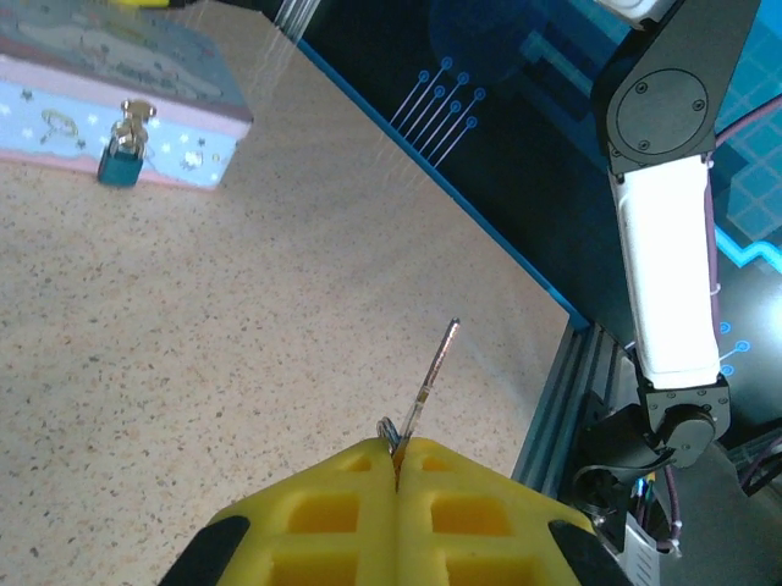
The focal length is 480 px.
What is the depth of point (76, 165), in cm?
33.8
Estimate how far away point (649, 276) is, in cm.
36.0
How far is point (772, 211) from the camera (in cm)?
61.2
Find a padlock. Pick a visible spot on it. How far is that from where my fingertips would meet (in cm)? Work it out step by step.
Where the fingertips would meet: at (397, 466), depth ≈ 9.3 cm
Padlock: at (120, 165), depth ≈ 34.0 cm
Forward = object depth - fingertip depth = 34.0 - 9.3 = 24.7 cm
Right of the fingertips ≈ -19.6 cm
Down from the fingertips ≈ -12.6 cm
Straight-line distance = √(forward² + right² + down²) = √(24.7² + (-19.6)² + (-12.6)²) = 34.0 cm
